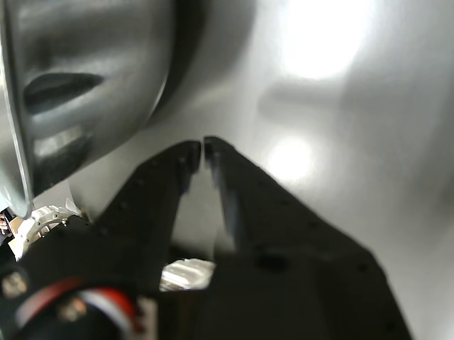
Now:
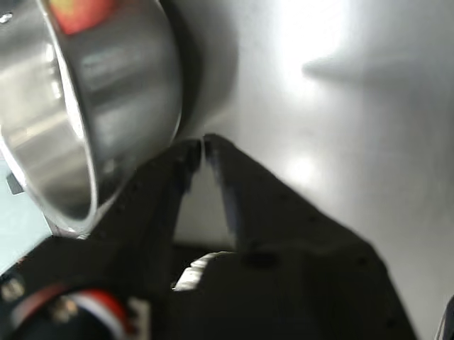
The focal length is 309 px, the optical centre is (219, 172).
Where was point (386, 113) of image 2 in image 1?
[442, 130]
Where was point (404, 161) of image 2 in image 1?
[448, 194]
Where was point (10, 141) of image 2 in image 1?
out of view
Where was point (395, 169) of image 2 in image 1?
[434, 202]
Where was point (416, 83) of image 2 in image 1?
out of view
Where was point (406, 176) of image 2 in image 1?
[445, 212]
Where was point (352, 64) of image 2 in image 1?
[412, 55]
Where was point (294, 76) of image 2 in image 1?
[329, 55]
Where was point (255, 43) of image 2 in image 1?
[281, 1]
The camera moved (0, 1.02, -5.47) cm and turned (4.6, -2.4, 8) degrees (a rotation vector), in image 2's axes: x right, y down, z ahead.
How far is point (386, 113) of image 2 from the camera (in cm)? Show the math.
Match in image 1: (442, 130)
Lens distortion: too large to triangulate
Estimated depth ≈ 15.0 cm
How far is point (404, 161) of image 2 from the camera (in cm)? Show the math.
Match in image 1: (448, 194)
Lens distortion: too large to triangulate
Estimated depth ≈ 15.6 cm
